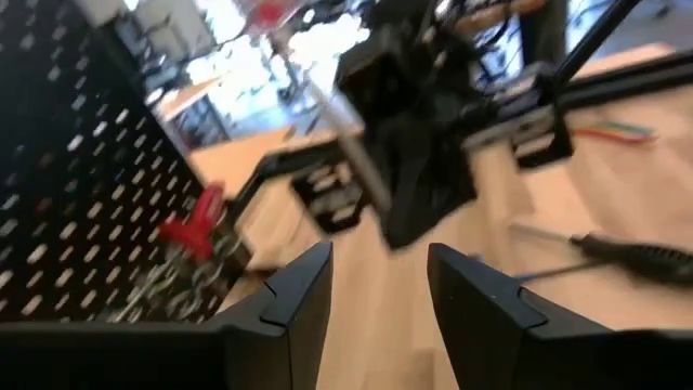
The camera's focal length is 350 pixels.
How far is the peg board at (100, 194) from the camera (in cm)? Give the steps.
Actual size ≈ 24.2 cm
Edge pixels: (100, 41), (100, 312)
Apparent size = 312 - 41 = 271 px
Distance from the camera = focal length × actual size / apparent size = 350 × 24.2 / 271 = 31.3 cm
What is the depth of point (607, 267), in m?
0.298
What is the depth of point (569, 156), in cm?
20.9
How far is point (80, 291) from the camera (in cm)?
27.4
